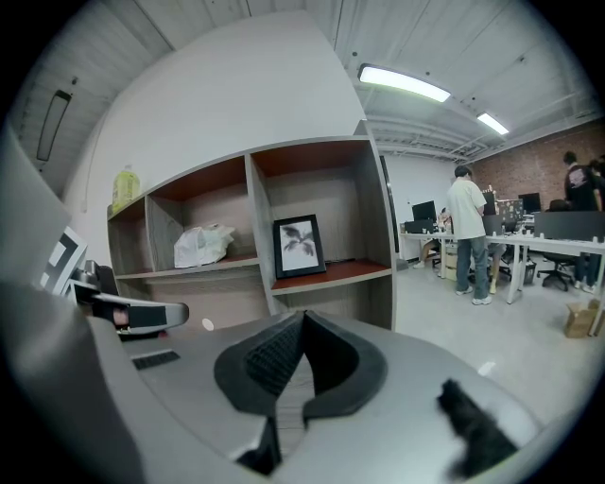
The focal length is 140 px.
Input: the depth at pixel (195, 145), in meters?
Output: Looks like 0.36 meters.
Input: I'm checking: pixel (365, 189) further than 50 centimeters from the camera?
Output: No
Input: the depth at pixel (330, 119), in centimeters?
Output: 36 centimeters.
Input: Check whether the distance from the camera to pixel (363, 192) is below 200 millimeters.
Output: No
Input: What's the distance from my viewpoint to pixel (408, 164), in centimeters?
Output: I'd say 287 centimeters.
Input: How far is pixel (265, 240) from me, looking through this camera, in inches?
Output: Roughly 11 inches.
